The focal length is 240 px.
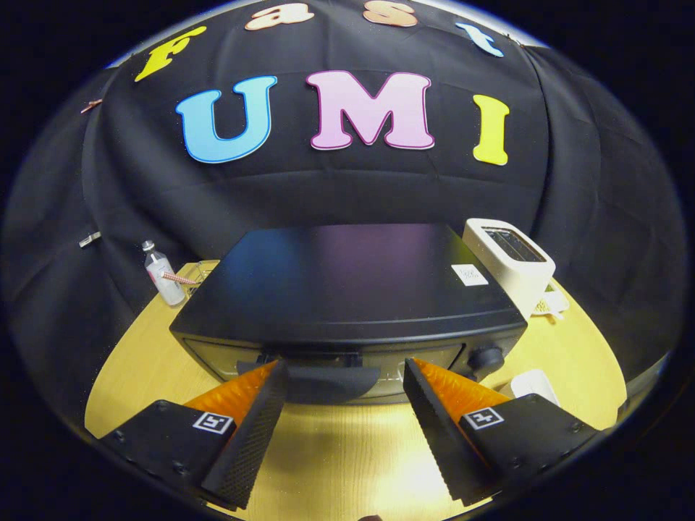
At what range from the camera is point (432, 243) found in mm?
300

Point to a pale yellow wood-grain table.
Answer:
(342, 449)

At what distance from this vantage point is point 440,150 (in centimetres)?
65.8

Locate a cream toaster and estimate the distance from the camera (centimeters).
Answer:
[512,264], 30.6 centimeters

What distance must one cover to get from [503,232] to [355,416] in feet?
1.496

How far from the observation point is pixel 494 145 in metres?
0.638

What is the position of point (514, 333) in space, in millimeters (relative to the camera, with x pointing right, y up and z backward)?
(150, -73, -164)

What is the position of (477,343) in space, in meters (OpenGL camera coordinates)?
(0.111, -0.079, -0.168)

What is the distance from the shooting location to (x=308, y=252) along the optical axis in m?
0.289

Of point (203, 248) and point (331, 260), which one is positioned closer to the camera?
point (331, 260)

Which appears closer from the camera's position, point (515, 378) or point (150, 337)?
point (515, 378)

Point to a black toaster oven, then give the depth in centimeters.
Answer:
(349, 289), 22.2 centimeters

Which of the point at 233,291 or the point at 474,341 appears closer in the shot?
the point at 474,341

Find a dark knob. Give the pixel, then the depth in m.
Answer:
[486,357], 0.169 m

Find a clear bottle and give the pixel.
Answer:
[163, 285]

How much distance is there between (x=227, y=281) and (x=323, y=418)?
0.778 ft

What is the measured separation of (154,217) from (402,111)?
3.181 feet

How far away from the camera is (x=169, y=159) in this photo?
22.71 inches

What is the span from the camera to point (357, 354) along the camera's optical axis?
0.171 m

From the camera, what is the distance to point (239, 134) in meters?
0.588

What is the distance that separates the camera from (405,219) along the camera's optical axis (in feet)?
2.556

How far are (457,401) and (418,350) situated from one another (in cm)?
8.9
